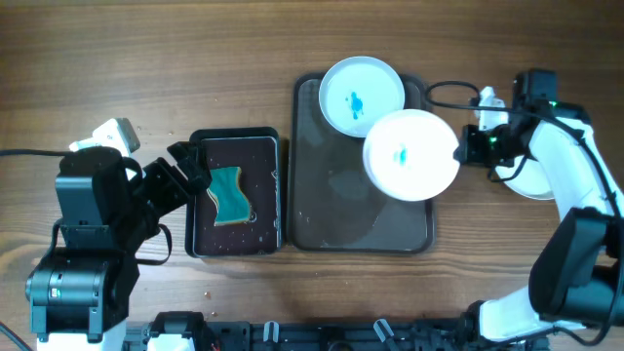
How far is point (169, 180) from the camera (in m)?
0.539
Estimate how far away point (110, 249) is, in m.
0.440
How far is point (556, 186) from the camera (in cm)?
53.2
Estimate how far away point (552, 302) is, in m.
0.456
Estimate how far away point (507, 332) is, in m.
0.616
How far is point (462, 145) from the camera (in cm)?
83.0
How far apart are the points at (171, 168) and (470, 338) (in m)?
0.531
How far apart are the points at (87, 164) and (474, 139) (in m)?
0.600
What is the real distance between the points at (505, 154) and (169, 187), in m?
0.521
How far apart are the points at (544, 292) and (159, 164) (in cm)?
45.3
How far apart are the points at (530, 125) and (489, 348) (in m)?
0.378
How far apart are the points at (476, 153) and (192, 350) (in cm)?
56.0
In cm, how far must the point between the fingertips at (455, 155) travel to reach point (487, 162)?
10.3
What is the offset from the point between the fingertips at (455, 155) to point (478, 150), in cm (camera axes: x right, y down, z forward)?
0.5, -0.4, -10.3
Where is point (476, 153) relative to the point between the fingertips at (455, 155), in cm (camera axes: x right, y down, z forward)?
0.1, 0.1, -10.5
